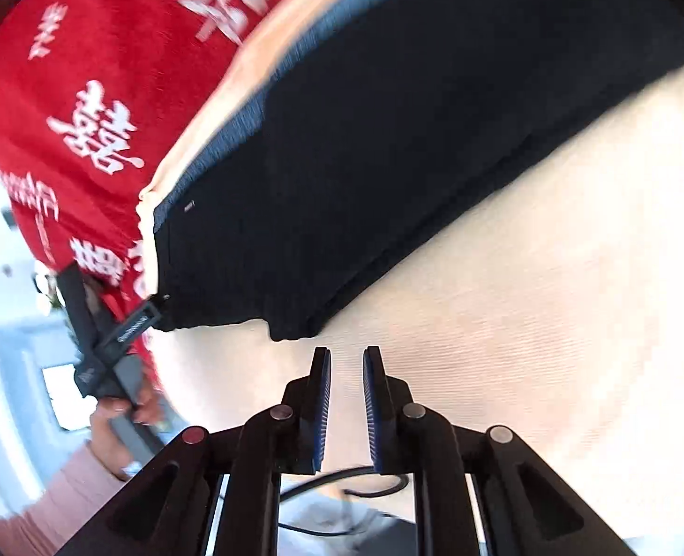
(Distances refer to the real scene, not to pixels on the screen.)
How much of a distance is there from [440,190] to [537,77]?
0.08 meters

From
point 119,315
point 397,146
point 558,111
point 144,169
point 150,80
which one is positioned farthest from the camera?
point 119,315

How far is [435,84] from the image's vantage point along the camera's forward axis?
4.91 inches

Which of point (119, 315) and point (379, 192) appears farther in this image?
point (119, 315)

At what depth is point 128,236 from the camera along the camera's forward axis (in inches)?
23.91

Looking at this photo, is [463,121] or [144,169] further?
[144,169]

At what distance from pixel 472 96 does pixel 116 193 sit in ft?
2.12

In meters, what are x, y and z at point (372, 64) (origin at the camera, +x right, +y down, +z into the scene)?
(0.018, -0.135, 0.146)

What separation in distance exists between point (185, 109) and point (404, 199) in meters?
0.36

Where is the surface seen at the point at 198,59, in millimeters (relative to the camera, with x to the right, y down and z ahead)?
(-175, -265, 244)

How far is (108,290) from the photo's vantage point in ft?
3.49

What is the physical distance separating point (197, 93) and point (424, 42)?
1.042ft

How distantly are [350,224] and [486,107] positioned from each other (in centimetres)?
10.6

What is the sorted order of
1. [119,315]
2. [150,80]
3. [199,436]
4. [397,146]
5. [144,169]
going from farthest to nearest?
[119,315], [144,169], [150,80], [397,146], [199,436]

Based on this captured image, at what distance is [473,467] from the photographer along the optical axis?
0.06m

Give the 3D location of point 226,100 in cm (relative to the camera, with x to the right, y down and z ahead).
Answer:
(-14.7, -22.4, 29.6)

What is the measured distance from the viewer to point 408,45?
127 mm

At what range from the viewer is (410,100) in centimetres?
13.6

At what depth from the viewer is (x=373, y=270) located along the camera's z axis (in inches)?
6.85

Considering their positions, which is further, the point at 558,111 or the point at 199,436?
the point at 558,111

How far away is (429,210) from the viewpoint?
5.68 inches

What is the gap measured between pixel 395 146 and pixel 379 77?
5.0cm

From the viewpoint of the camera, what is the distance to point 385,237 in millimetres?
163
